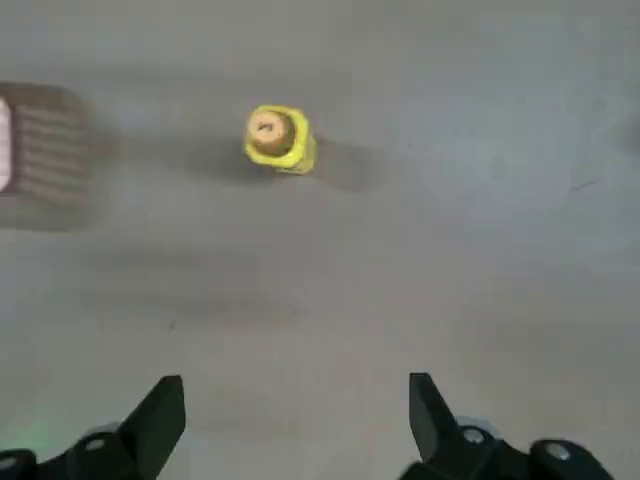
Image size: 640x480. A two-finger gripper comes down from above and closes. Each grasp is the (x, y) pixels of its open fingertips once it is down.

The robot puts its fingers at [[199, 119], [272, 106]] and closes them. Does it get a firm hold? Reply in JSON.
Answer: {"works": false, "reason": "slips"}

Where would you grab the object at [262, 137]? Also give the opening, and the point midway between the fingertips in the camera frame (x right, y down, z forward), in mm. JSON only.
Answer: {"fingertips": [[239, 112], [313, 145]], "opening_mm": 80, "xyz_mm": [-44, -111, 379]}

